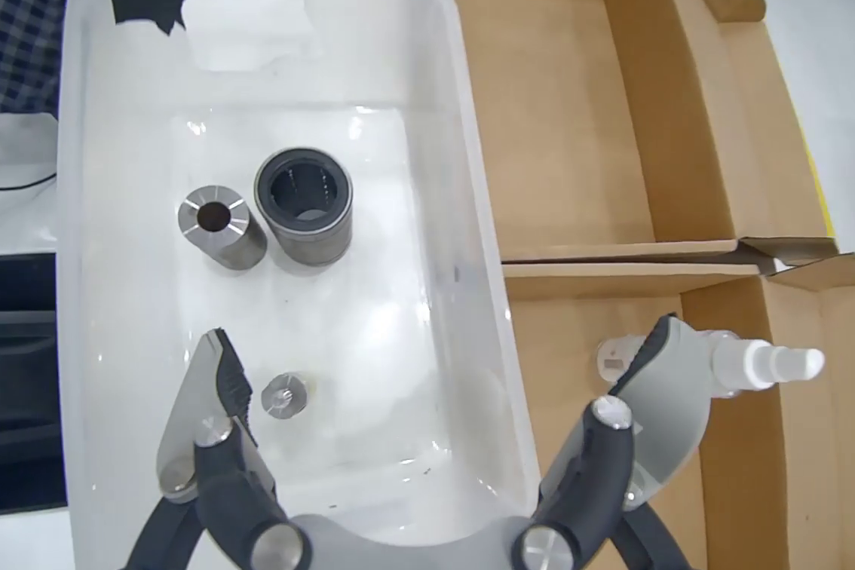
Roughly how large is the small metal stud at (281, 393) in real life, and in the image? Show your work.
Real size ≈ 2.4 cm
Edge pixels: (271, 381), (298, 413)
Size in pixels = √((298 − 271)² + (413 − 381)²) = 42 px
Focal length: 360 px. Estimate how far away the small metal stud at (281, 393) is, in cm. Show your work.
Depth = focal length × real size / size in pixels = 360 × 2.4 / 42 = 20.6 cm
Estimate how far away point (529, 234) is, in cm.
29.1
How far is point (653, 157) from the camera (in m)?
0.31
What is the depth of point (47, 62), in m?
0.37
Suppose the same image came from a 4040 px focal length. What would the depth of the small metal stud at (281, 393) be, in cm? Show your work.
Depth = focal length × real size / size in pixels = 4040 × 2.4 / 42 = 230.9 cm
